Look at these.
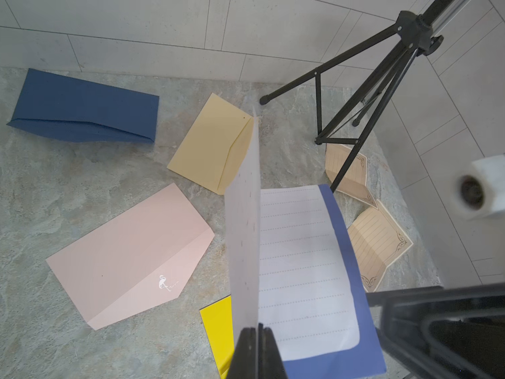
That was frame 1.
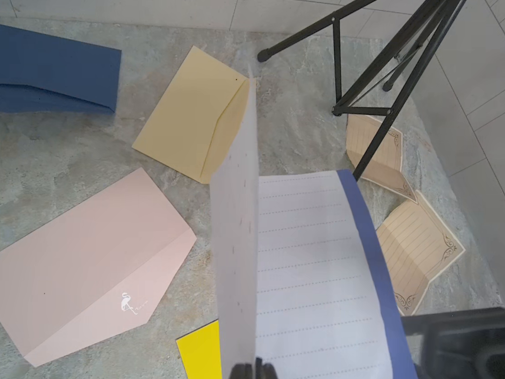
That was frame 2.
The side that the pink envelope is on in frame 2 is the left.
